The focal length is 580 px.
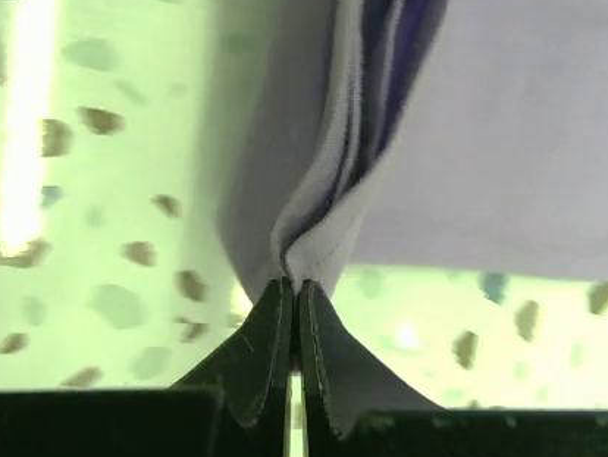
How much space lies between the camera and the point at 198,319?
21.9 cm

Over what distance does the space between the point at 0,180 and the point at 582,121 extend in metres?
0.22

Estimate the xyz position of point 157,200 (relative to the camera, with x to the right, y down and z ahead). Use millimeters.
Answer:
(-52, -10, 203)

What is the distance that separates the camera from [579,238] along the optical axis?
0.799ft

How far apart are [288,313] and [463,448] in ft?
0.29

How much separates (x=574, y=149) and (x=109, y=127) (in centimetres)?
17.9

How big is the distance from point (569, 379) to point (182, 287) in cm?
18.3

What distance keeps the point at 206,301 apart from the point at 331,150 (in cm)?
8.0

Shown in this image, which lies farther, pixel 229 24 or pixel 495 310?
pixel 495 310

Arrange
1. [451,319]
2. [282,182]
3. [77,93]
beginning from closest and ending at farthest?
1. [77,93]
2. [282,182]
3. [451,319]

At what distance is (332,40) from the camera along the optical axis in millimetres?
195

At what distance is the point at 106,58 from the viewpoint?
18.7 centimetres

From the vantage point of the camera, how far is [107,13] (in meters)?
0.18

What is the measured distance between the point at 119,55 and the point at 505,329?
7.51 inches

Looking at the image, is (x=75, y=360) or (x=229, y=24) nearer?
(x=229, y=24)

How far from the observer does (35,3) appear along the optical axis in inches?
6.99

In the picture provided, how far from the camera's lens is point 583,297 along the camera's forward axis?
25.7cm

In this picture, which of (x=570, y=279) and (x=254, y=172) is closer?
(x=254, y=172)

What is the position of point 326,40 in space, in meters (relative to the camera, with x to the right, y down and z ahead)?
(0.008, -0.065, 0.199)

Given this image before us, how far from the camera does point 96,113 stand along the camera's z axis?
0.19 metres

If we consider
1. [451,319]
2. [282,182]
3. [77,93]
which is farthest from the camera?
[451,319]

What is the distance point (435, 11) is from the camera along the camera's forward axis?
0.19 m

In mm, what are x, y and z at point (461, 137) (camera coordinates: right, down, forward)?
(60, -34, 219)
